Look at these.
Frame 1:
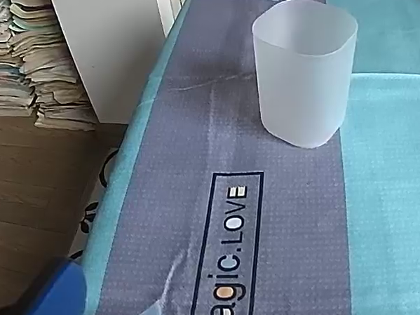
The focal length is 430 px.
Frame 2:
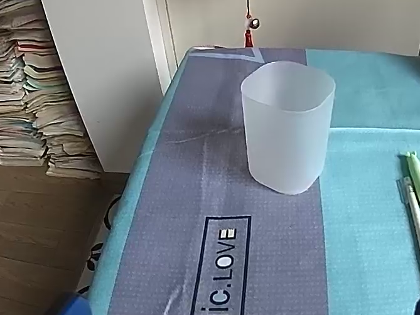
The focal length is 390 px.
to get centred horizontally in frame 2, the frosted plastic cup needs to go left.
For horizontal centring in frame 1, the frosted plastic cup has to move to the left.
